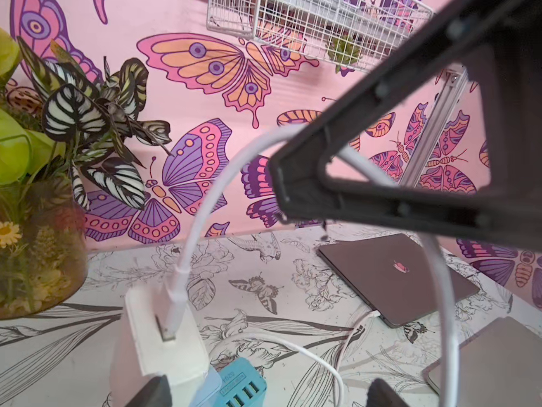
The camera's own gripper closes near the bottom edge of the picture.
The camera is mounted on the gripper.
tool tip to the blue power strip near (229,404), distance please
Give it in centimetres. Use a full sentence.
Answer: Distance from the claw tips to the blue power strip near (229,404) is estimated at 22.4 cm.
